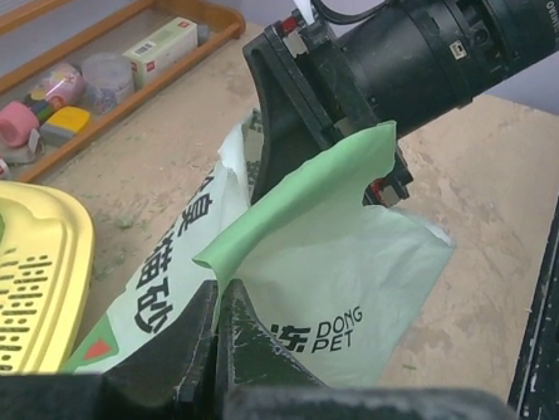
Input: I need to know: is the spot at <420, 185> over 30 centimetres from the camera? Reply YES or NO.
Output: YES.
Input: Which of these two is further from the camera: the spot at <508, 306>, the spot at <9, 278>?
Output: spot at <508, 306>
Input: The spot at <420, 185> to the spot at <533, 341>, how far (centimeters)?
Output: 19.6
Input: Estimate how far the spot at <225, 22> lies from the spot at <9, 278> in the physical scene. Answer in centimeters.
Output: 53.4
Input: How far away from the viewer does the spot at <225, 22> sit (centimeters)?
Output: 74.0
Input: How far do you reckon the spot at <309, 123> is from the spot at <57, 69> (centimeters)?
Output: 48.6
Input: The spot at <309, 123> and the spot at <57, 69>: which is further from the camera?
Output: spot at <57, 69>
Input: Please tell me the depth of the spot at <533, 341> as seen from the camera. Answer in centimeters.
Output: 42.9
